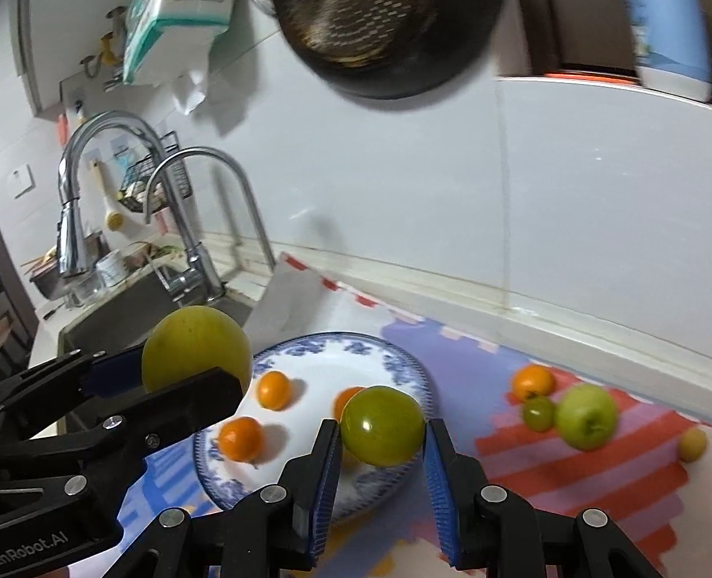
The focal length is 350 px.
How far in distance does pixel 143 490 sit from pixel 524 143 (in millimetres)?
441

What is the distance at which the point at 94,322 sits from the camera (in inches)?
28.35

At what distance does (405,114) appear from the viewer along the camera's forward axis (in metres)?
0.275

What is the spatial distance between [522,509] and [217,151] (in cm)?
35.7

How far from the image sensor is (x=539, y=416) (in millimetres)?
218

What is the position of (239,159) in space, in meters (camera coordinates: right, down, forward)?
(-0.184, -0.207, 0.497)

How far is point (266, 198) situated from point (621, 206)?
0.450 metres

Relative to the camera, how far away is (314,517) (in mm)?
68

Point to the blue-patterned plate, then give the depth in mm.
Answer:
[404, 368], 306 mm

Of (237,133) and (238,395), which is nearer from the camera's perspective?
(238,395)

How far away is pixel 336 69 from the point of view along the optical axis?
255mm

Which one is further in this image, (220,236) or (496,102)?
(220,236)

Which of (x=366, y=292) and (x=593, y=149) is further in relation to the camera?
(x=366, y=292)

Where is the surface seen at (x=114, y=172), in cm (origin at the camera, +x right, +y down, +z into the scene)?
(-74.8, -38.7, 83.9)

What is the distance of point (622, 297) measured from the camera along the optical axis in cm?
21.2

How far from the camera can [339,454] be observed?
10.7 centimetres

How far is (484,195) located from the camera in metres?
0.265

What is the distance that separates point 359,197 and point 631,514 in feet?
1.254
